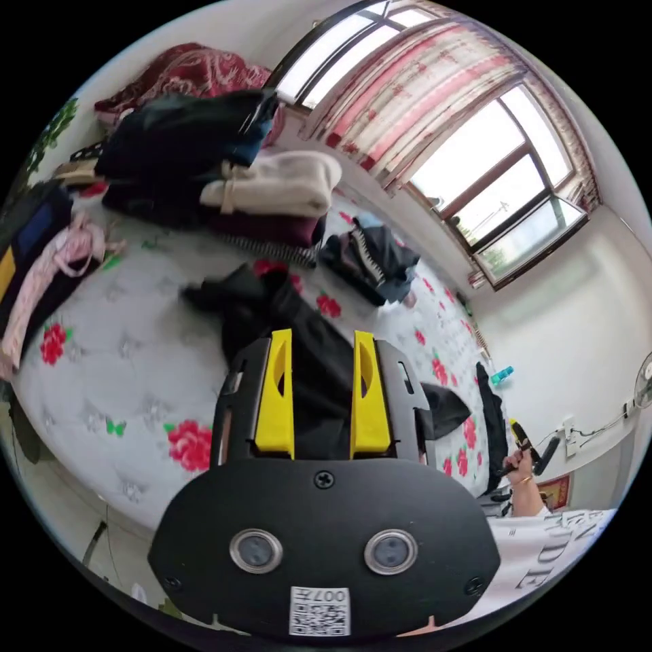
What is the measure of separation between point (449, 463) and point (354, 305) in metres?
0.761

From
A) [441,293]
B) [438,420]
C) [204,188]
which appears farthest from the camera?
[441,293]

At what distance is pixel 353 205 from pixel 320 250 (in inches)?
41.48

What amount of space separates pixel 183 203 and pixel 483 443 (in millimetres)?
1784

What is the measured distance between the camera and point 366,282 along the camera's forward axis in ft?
2.259

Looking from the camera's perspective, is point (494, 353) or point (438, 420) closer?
point (438, 420)

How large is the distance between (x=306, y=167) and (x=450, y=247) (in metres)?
2.031

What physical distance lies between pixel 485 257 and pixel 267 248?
8.447ft

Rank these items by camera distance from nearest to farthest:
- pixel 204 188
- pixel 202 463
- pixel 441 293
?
pixel 202 463, pixel 204 188, pixel 441 293

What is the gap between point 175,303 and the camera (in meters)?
0.329

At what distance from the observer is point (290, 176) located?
377 mm

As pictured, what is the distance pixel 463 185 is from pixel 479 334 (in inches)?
67.56

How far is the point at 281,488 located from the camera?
0.044m

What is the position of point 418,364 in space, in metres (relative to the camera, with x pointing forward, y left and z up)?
(0.746, -0.374, -0.131)

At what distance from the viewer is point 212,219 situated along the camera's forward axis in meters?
0.399

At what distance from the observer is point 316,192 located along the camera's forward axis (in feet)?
1.222

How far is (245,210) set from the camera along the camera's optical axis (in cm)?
39.9

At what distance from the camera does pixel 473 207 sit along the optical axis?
62.05 inches

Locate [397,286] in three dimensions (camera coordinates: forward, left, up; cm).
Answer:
(59.2, -22.3, 15.2)

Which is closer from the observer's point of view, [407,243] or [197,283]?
[197,283]

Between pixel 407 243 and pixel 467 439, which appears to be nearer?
pixel 467 439

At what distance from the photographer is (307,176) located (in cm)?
37.7

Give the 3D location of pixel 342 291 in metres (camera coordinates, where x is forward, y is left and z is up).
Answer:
(0.673, -0.048, 0.147)
